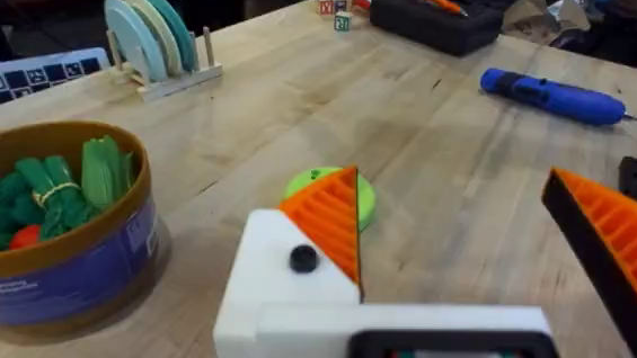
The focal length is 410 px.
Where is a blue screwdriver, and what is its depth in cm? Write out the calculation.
Location: (553, 98)
Edges: (479, 80), (630, 117)
Span in the image = sqrt((630 - 479)^2 + (117 - 80)^2) = 155 px
Physical span: about 24.0 cm
Depth = focal length * physical span / span in the image = 410 * 24.0 / 155 = 63.5 cm
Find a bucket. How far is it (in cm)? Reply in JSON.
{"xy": [68, 240], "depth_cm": 23.3}
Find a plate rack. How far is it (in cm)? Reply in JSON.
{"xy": [174, 88], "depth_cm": 56.9}
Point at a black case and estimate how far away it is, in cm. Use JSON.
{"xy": [434, 15], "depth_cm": 79.5}
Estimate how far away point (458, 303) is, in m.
0.336
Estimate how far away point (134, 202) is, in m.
0.268
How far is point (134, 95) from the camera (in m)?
0.554
